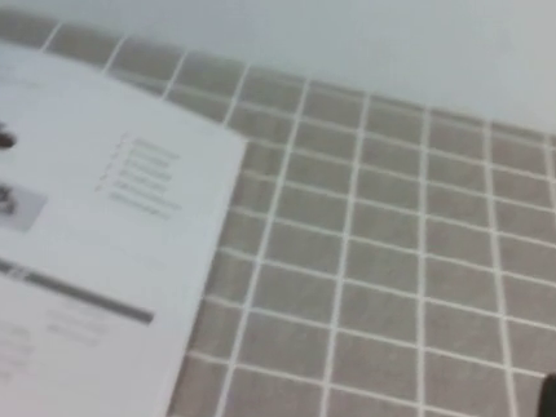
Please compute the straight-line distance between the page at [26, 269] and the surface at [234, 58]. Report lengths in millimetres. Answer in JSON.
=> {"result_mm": 294}
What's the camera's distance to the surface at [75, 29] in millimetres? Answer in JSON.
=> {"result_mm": 604}
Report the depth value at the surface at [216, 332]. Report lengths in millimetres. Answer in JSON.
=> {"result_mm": 400}
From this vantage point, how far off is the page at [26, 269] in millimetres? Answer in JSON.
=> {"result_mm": 382}
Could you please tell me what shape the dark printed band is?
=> Long, thin and straight
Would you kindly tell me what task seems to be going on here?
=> No clear task is visible
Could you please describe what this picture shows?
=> A blurry view of a printed white sheet lying at the left on a grey surface with a grid of pale lines, with a plain pale area behind and a small dark object at the lower right edge.
